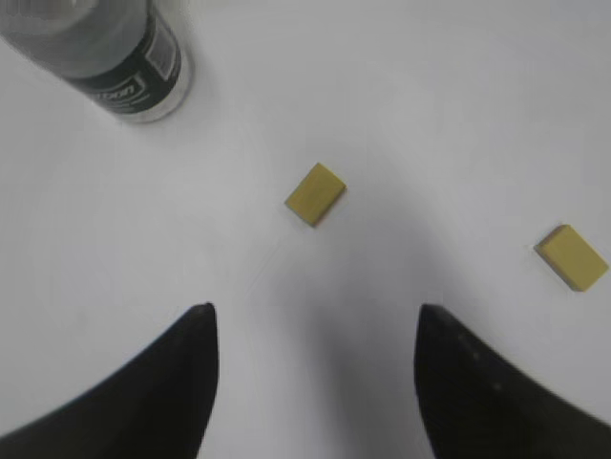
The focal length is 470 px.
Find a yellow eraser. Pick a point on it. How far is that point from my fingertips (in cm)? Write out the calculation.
Where the fingertips would meet: pixel (314, 335), depth ≈ 12.0 cm
Yellow eraser: pixel (315, 194), depth ≈ 26.8 cm
Ahead = object depth − fingertip depth = 26.8 − 12.0 = 14.8 cm
Right of the fingertips ≈ 0.3 cm
Down from the fingertips ≈ -4.2 cm
Distance = √(ahead² + right² + down²) = √(14.8² + 0.3² + (-4.2)²) = 15.4 cm
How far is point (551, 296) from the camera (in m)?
0.270
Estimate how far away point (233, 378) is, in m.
0.270
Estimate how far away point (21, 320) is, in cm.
27.6
